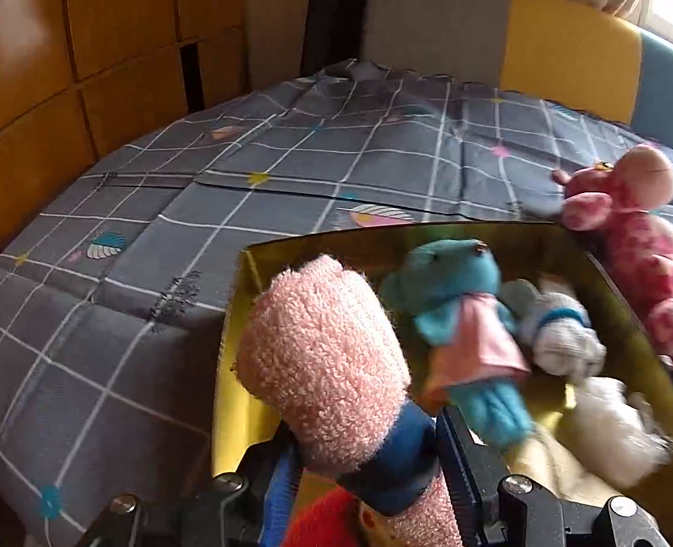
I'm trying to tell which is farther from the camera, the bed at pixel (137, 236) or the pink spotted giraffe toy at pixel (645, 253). bed
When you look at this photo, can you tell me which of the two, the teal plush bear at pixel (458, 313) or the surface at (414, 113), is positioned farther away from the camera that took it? surface at (414, 113)
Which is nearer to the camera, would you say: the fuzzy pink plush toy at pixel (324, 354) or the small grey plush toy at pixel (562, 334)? fuzzy pink plush toy
